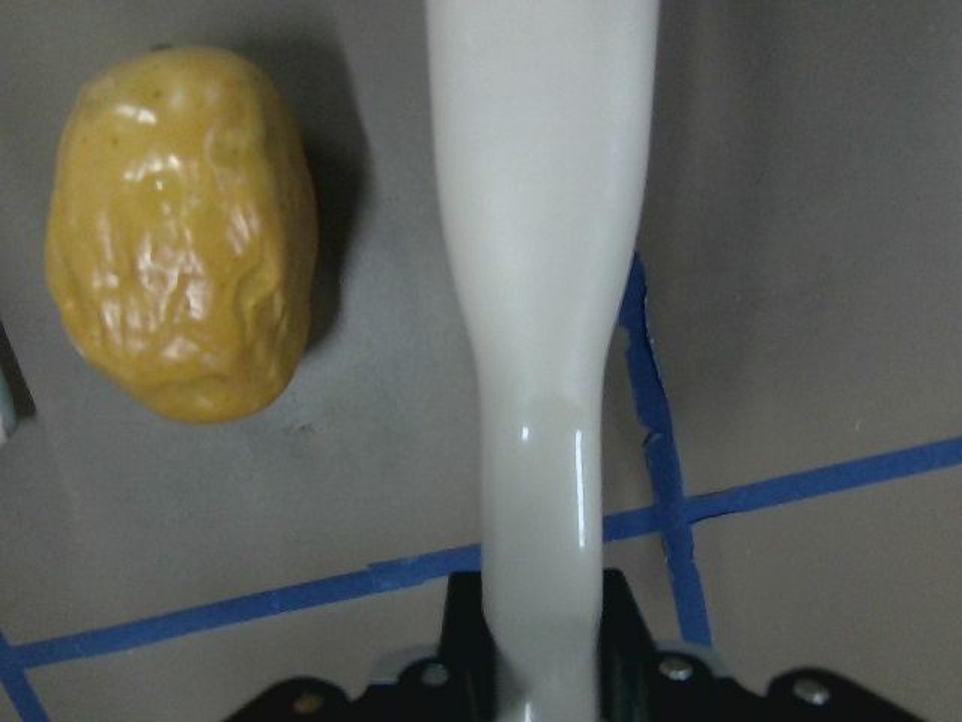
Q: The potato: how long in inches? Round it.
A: 3 inches.
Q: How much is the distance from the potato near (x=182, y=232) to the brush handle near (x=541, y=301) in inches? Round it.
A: 3 inches.
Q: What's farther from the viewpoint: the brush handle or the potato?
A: The potato.
